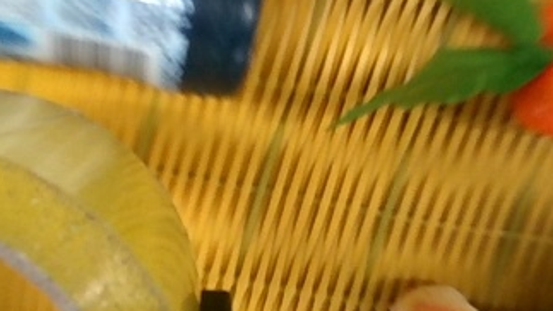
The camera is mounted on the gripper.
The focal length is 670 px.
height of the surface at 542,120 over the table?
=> 3.1 centimeters
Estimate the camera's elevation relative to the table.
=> 22.1 centimeters
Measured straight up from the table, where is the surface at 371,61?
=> 0.0 centimeters
